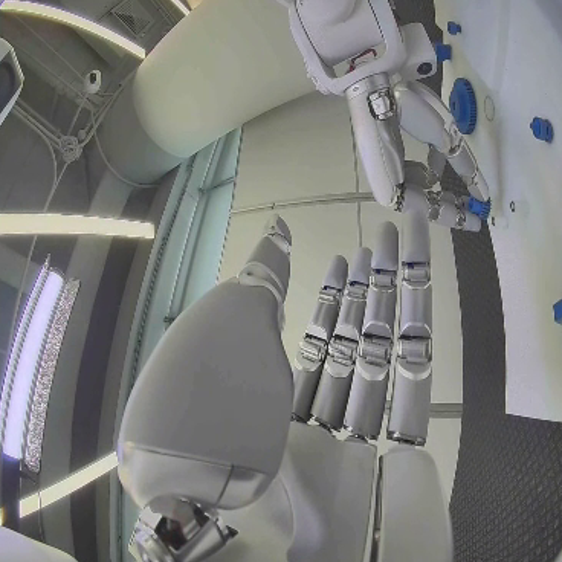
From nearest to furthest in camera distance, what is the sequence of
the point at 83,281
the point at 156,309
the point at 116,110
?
the point at 116,110 < the point at 83,281 < the point at 156,309

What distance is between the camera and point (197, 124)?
1.358m

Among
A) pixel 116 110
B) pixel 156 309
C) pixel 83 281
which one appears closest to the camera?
pixel 116 110

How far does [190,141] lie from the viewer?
146.8 cm

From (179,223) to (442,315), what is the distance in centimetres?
228.3

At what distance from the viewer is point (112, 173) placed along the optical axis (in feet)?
4.762

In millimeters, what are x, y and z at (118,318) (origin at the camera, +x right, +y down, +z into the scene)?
(-1551, 258, 1594)

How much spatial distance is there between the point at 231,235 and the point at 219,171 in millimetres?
1119

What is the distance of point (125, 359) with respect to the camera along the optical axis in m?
1.431

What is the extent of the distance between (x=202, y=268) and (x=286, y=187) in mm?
1120

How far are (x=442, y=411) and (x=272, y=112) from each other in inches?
77.33

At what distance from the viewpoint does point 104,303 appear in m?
1.503

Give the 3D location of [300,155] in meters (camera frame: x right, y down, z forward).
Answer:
(0.133, -0.684, 1.320)

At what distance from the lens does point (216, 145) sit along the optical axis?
7.546 ft

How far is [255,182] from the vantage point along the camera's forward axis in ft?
4.697

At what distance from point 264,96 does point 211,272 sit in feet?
4.245

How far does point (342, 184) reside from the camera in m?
1.142

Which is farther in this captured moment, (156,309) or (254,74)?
(156,309)

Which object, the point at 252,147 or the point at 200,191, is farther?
the point at 200,191

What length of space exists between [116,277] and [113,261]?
0.122m

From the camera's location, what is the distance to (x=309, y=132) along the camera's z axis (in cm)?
133.4

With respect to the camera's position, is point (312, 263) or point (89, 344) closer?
point (312, 263)

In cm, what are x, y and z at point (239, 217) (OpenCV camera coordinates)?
(-29.4, -36.3, 143.2)
